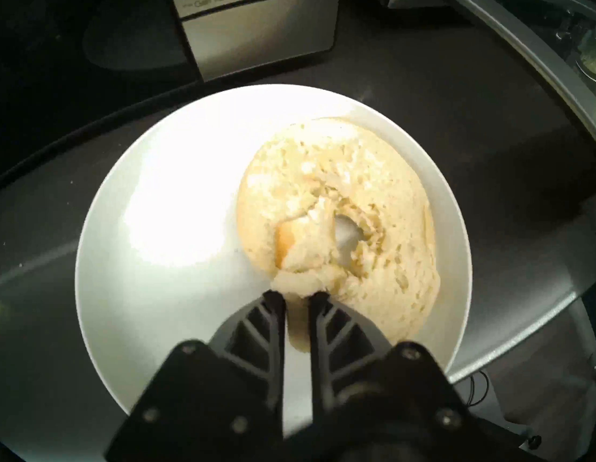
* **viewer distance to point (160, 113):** 15.7 cm.
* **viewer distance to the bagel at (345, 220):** 13.5 cm.
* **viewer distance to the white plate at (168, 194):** 13.3 cm.
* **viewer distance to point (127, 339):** 11.5 cm.
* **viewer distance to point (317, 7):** 12.6 cm.
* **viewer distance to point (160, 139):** 12.8 cm.
